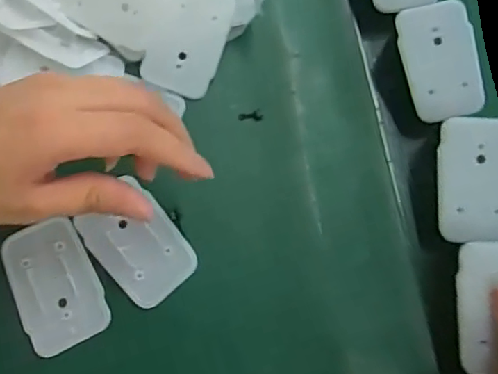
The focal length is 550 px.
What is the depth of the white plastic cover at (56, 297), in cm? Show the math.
Edge pixels: (25, 228), (80, 344)
Physical size ≈ 7.1 cm
Size in the image = sqrt((80 - 25)^2 + (344 - 228)^2) = 128 px
Distance = focal length * physical size / size in the image = 550 * 7.1 / 128 = 30.5 cm
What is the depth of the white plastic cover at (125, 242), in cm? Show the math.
Edge pixels: (77, 216), (155, 307)
Physical size ≈ 6.8 cm
Size in the image = sqrt((155 - 77)^2 + (307 - 216)^2) = 120 px
Distance = focal length * physical size / size in the image = 550 * 6.8 / 120 = 31.2 cm
